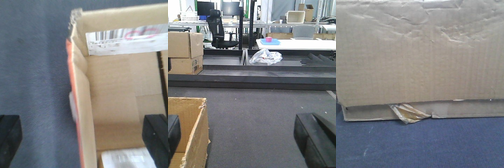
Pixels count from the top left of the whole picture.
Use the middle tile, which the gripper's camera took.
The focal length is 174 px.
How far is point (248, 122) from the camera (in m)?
0.677
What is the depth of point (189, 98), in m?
0.470
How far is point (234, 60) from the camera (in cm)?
161.6
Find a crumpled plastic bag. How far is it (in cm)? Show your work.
Pixel: (265, 56)
Opposite edges: (252, 55), (282, 58)
Span in pixels = sqrt((282 - 252)**2 + (58 - 55)**2) = 30 px
Real span ~ 27.2 cm
Distance = focal length * real span / span in pixels = 174 * 27.2 / 30 = 157.8 cm
